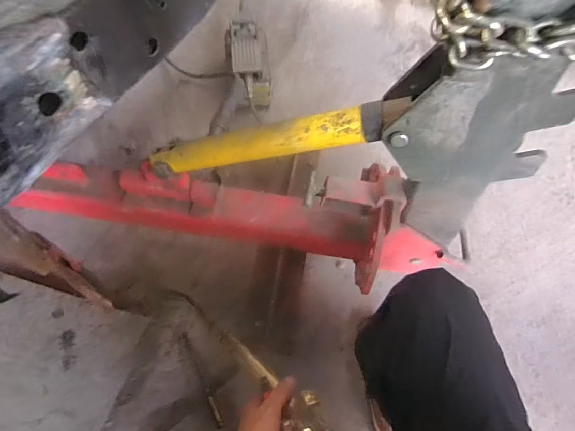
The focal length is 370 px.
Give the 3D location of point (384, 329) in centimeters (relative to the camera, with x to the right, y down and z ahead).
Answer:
(13.4, 15.6, 50.5)

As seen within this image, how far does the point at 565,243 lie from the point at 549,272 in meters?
0.113

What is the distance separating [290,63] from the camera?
1.333 metres

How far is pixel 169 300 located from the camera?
89.2 cm

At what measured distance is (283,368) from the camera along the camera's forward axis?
2.517 ft

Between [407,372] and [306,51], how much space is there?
119.2 centimetres

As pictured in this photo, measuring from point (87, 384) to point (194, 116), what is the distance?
2.590ft

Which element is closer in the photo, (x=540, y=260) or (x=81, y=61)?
(x=81, y=61)

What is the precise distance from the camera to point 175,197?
0.759m

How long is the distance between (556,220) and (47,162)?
121.9 centimetres

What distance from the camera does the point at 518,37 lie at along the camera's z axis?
1.170ft

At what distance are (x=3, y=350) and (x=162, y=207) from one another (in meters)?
0.466

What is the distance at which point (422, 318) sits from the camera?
0.464 metres

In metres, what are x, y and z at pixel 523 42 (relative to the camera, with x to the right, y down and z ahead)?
(0.227, -0.167, 0.353)

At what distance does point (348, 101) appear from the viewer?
3.954 feet

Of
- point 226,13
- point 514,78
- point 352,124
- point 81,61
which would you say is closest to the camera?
point 81,61

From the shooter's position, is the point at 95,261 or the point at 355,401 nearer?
the point at 355,401

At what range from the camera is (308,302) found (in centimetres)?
94.3

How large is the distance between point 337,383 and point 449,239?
1.382 feet

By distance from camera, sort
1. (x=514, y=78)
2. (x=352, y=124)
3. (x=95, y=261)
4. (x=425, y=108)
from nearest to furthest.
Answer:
(x=514, y=78) < (x=425, y=108) < (x=352, y=124) < (x=95, y=261)

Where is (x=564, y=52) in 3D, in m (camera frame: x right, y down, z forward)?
(0.274, -0.161, 0.364)

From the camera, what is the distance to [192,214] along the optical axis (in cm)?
80.2

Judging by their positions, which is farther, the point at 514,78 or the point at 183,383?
the point at 183,383
